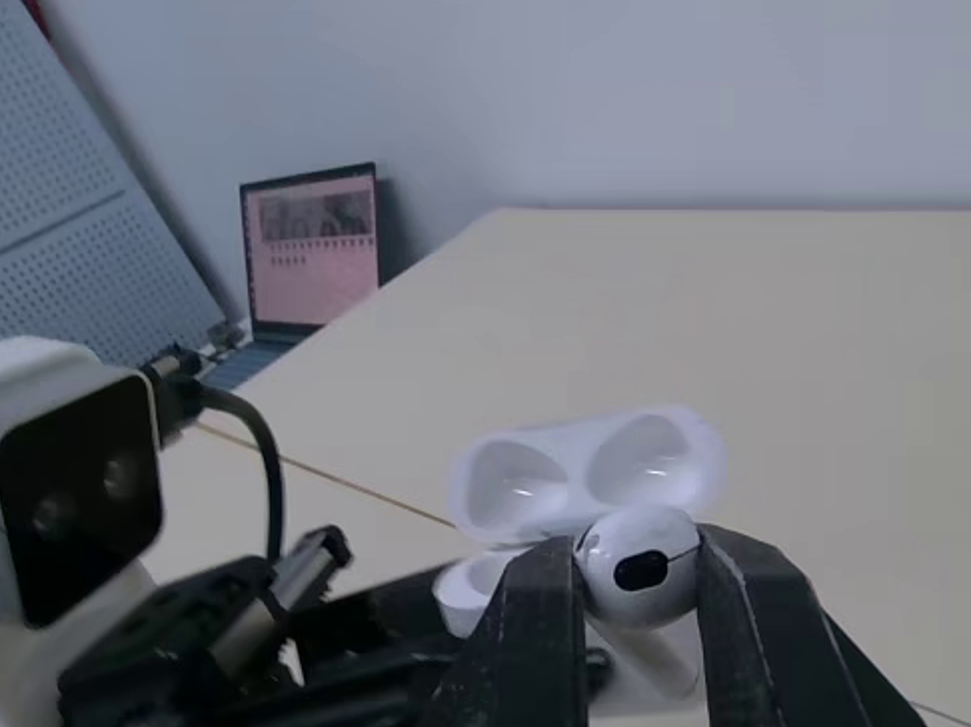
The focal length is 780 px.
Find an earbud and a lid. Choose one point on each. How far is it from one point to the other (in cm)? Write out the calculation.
Earbud: at (636, 558), depth ≈ 9.7 cm
Lid: at (530, 486), depth ≈ 13.0 cm
Gap across the image ≈ 1.7 cm
Depth gap = 13.0 − 9.7 = 3.3 cm
Distance = √(gap across the image² + depth gap²) = √(1.7² + 3.3²) = 3.7 cm
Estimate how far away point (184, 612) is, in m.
0.158
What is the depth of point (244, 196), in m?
1.036
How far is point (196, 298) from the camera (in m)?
1.281
